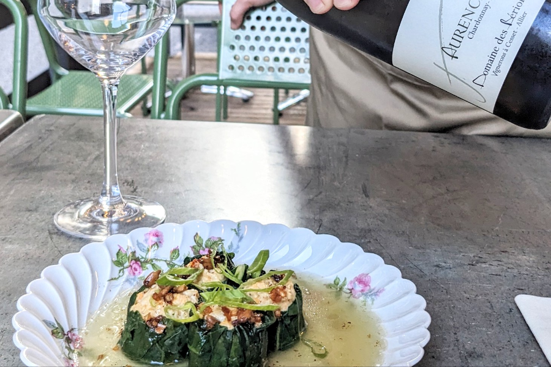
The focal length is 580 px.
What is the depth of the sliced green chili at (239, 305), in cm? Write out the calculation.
Edge pixels: (199, 306), (279, 305)
Real size ≈ 5.3 cm
Size in pixels = √((279 − 199)² + (306 − 305)²) = 80 px
Distance = focal length × real size / size in pixels = 580 × 5.3 / 80 = 38.4 cm
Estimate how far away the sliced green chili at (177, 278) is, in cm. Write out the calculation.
Edge pixels: (158, 278), (200, 274)
Real size ≈ 2.9 cm
Size in pixels = √((200 − 158)² + (278 − 274)²) = 42 px
Distance = focal length × real size / size in pixels = 580 × 2.9 / 42 = 40.0 cm
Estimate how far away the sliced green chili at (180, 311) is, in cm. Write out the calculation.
Edge pixels: (165, 316), (198, 311)
Real size ≈ 2.2 cm
Size in pixels = √((198 − 165)² + (316 − 311)²) = 33 px
Distance = focal length × real size / size in pixels = 580 × 2.2 / 33 = 38.7 cm
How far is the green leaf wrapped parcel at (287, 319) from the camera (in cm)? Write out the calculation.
Edge pixels: (301, 292), (268, 349)
Real size ≈ 4.7 cm
Size in pixels = √((301 − 268)² + (349 − 292)²) = 66 px
Distance = focal length × real size / size in pixels = 580 × 4.7 / 66 = 41.3 cm
